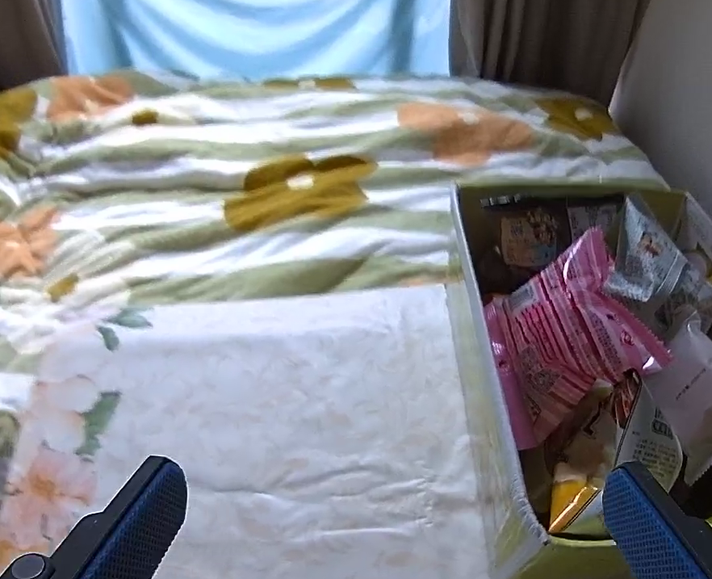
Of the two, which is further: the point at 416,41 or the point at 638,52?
the point at 416,41

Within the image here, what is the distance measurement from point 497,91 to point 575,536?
125.2 centimetres

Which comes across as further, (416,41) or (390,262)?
(416,41)

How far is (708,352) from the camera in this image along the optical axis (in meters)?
0.284

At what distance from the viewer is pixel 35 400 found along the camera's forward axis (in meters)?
0.410

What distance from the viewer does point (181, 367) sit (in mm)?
446

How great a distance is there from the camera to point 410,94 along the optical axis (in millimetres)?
1165

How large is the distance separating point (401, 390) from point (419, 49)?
135.9cm

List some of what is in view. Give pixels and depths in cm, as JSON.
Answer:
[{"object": "pink pack", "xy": [567, 329], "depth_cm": 29.3}, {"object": "white pack", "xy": [708, 394], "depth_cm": 26.8}, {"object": "white cloth", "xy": [301, 475], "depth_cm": 37.4}, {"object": "yellow-green cardboard box", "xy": [519, 555], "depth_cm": 24.7}, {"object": "flowered quilt", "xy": [236, 192], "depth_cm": 94.8}]

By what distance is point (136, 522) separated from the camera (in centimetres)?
8.5

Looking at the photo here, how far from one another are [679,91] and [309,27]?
42.73 inches

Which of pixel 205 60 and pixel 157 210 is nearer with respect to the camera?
pixel 157 210

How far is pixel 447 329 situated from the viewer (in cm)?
47.7

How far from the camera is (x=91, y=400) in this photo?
417 millimetres

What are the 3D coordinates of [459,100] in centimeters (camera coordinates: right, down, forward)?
(25.2, -47.9, 116.7)

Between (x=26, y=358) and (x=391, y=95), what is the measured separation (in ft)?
3.190

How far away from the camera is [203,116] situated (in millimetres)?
1089

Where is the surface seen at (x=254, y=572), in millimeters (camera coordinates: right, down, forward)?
(-79, 206, 317)
